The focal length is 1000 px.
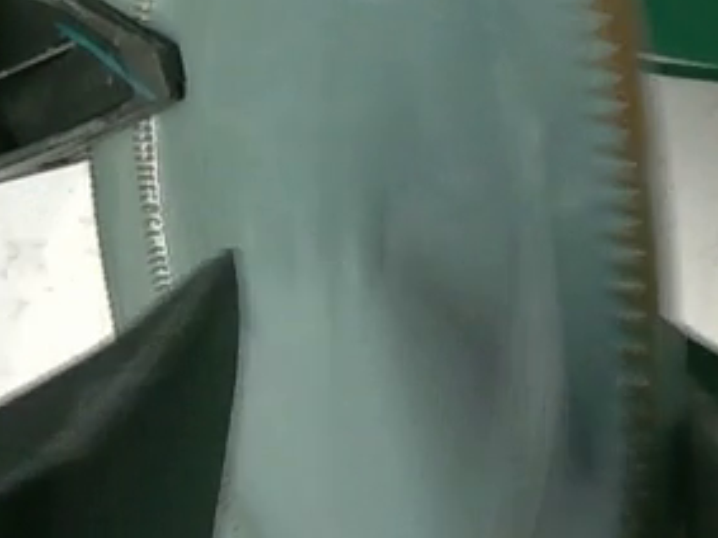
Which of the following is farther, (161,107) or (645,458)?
(161,107)

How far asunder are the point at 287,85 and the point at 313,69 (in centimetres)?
1.3

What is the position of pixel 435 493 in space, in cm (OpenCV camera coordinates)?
(1.2, 3.5, 16.0)

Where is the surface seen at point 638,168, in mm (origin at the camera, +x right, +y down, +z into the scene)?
(26, -9, 90)

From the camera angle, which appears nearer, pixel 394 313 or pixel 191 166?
pixel 394 313

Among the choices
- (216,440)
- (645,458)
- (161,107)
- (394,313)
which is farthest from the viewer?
(161,107)

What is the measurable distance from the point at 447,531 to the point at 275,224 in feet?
0.260

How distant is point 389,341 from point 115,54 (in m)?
0.117

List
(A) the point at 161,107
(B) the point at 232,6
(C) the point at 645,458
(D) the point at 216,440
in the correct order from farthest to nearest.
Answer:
(A) the point at 161,107
(B) the point at 232,6
(D) the point at 216,440
(C) the point at 645,458

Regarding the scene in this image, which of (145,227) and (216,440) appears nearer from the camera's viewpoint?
(216,440)

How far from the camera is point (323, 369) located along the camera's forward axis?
0.648 ft

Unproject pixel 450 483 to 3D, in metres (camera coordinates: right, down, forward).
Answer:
(0.014, 0.032, 0.155)

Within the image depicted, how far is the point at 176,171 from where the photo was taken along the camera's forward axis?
0.254m

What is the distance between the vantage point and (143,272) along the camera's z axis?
0.891ft

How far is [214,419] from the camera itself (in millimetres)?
133

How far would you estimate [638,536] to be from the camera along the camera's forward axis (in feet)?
0.336

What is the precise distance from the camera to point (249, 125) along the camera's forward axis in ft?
0.704

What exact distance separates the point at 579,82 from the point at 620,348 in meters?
0.026

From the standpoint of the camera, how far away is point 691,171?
1.269 feet

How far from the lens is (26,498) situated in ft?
0.240

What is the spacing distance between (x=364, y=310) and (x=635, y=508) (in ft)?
0.275

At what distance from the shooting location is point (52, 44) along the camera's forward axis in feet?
0.841
